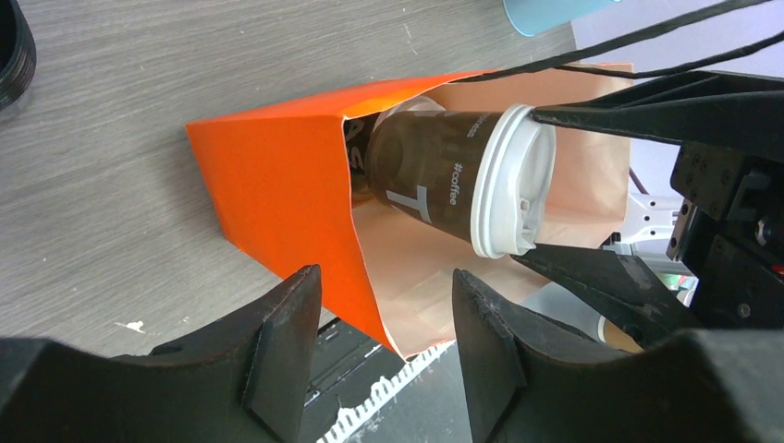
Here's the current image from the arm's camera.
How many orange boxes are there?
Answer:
There is one orange box.
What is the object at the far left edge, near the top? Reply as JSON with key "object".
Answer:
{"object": "round black object with a ridged rim, partly out of view"}
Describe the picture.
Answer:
A black robotic gripper holds a brown paper cup with a white lid inside an open orange container, above a grey wood-look surface.
How far do the arm's fingertips sit from the takeout coffee seen at [434, 171]? Roughly is fine.
Answer:
9 cm
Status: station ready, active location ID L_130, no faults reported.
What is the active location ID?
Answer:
It is L_130.
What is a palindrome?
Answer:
A palindrome is a word or phrase that reads the same forwards and backwards.
